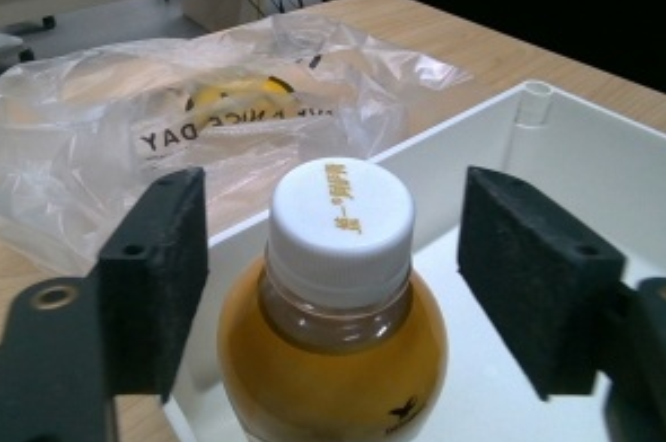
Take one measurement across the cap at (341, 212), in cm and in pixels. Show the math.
Physical size ≈ 3.0 cm
Opposite edges: (334, 308), (346, 159)
Apparent size = √((346 − 334)² + (308 − 159)²) = 149 px
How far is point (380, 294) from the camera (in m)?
0.086
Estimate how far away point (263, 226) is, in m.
0.222
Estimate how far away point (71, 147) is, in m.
0.258
